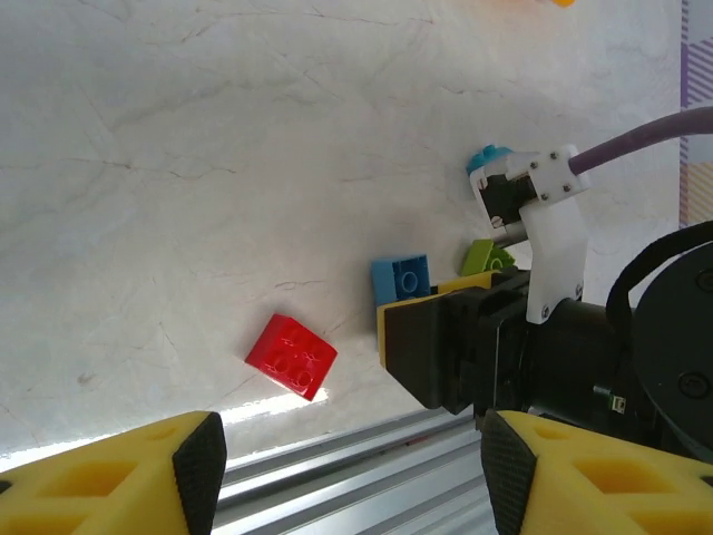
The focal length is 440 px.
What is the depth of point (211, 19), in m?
0.22
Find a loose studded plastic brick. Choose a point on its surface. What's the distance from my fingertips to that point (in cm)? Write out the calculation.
Where the fingertips would meet: pixel (353, 434), depth ≈ 9.3 cm
Loose studded plastic brick: pixel (292, 356), depth ≈ 23.3 cm
Forward = object depth - fingertip depth = 23.3 - 9.3 = 14.0 cm
Right of the fingertips ≈ -3.1 cm
Down from the fingertips ≈ 1.1 cm
Distance = √(forward² + right² + down²) = √(14.0² + (-3.1)² + 1.1²) = 14.4 cm
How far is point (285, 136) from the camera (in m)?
0.25
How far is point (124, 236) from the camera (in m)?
0.20
